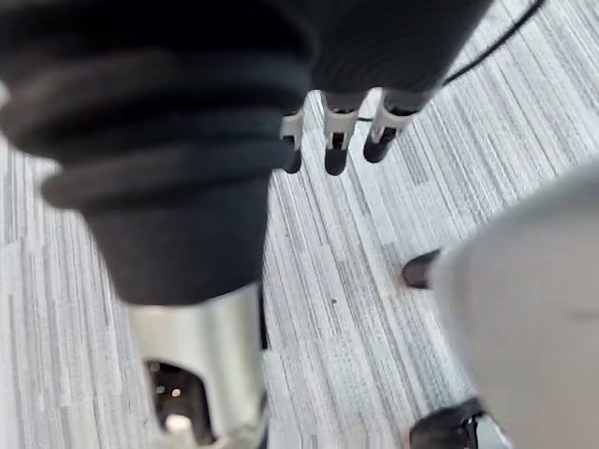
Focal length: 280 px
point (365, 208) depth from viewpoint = 55 centimeters
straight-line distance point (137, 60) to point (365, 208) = 51 centimeters
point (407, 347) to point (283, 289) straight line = 25 centimeters
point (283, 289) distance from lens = 57 centimeters
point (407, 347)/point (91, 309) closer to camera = point (407, 347)
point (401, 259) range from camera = 51 centimeters
